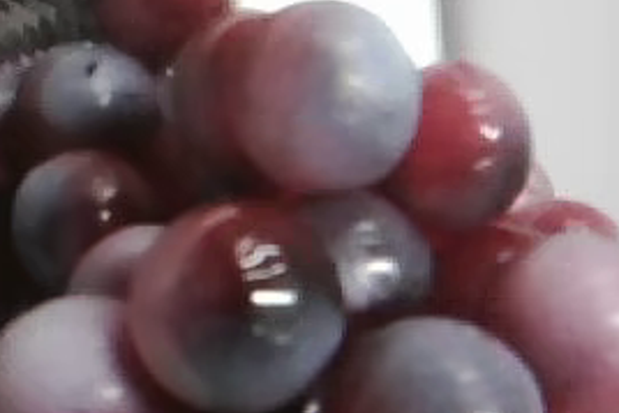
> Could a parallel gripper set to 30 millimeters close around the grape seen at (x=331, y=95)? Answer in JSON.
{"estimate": true}
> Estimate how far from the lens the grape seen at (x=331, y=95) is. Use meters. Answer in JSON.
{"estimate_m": 0.106}
